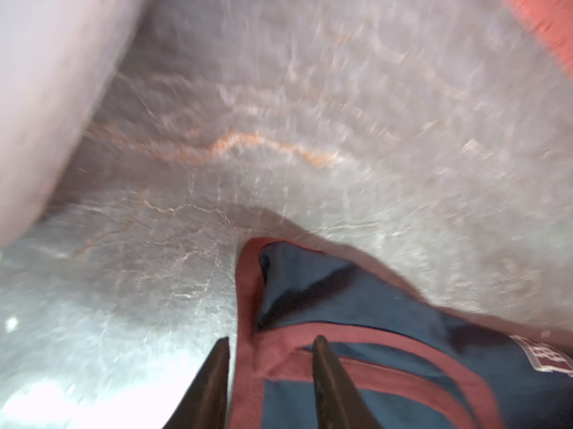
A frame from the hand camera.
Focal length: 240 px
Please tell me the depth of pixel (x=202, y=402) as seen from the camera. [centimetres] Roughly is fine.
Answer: 6 centimetres
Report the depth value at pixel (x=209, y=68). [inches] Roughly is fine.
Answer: 5 inches
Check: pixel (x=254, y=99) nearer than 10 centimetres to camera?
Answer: No
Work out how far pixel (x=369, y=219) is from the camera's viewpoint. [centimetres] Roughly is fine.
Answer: 18 centimetres
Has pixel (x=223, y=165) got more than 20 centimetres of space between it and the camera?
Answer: No
